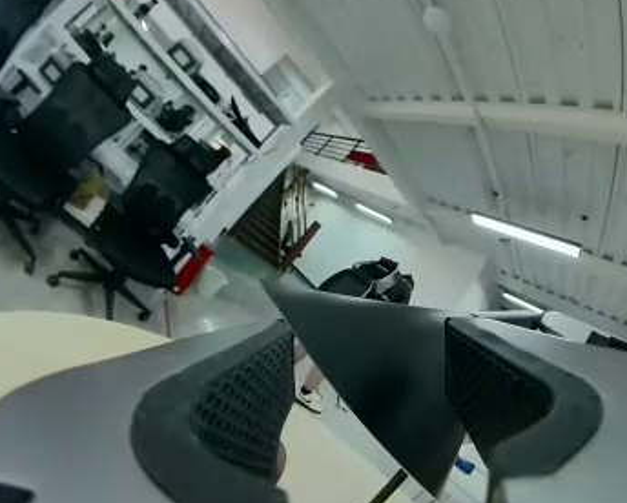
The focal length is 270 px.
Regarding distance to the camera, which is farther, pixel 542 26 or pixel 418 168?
pixel 418 168

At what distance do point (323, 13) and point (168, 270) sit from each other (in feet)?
8.371

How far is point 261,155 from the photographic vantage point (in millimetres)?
2319

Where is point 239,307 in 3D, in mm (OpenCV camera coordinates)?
(-831, 635, 3182)

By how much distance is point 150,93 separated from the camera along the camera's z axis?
1.751 m

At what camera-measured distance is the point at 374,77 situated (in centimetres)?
237.6

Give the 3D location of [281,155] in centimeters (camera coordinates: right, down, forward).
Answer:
(-33.3, -92.4, 259.8)

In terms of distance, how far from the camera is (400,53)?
1858 millimetres

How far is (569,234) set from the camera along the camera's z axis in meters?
2.182

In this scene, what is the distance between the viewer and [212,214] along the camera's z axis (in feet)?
8.283

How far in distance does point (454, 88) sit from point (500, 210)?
5.641 ft

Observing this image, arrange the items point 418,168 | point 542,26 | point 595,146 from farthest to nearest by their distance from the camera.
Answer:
point 418,168 > point 595,146 > point 542,26

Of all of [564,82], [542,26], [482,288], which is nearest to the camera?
[542,26]

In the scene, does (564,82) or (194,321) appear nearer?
(564,82)

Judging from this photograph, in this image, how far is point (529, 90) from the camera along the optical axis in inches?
50.28

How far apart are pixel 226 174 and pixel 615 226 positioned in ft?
11.865

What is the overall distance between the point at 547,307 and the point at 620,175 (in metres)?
3.323

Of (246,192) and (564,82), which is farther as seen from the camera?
(246,192)

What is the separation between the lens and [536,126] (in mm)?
1319

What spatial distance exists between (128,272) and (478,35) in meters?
2.514

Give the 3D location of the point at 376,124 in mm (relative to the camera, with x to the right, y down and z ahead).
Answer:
(745, -1543, 3043)

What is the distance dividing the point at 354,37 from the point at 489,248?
3767 millimetres

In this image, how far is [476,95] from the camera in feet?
5.489
